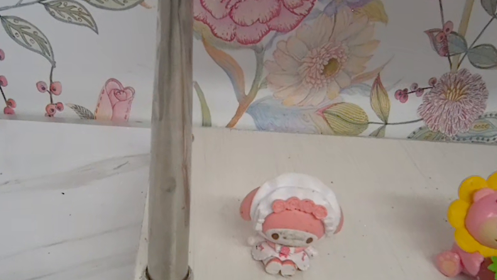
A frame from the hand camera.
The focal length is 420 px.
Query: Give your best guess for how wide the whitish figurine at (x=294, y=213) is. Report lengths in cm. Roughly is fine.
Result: 4
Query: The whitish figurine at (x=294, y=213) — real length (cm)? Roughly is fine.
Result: 6
